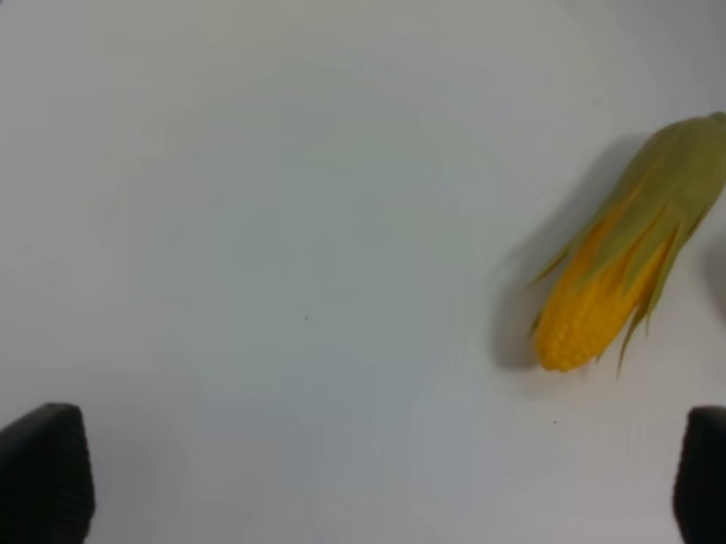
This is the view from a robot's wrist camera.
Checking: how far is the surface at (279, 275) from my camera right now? 412 mm
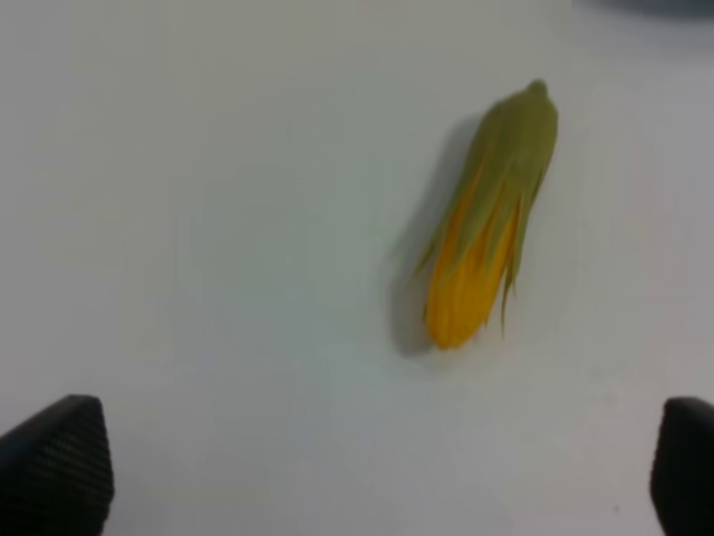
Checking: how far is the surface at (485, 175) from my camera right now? 416 mm
